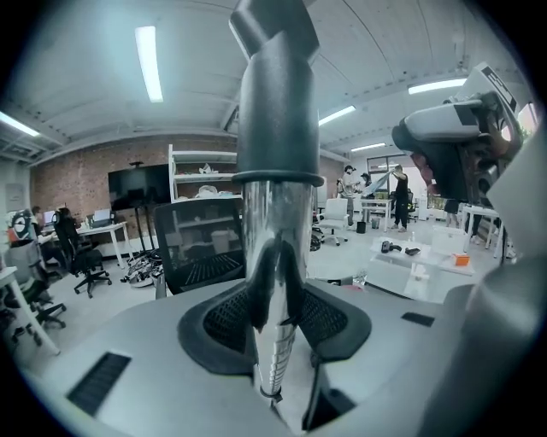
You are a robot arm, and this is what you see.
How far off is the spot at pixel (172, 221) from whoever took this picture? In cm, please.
60.6 cm or so.
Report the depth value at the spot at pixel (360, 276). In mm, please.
Somewhere near 1441 mm.
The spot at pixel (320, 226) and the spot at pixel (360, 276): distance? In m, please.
Roughly 1.375 m in a straight line.
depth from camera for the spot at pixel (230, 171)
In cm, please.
About 319.3 cm.
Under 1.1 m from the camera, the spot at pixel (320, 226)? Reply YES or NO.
NO
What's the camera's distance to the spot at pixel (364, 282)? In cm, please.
Estimated at 128.3 cm.
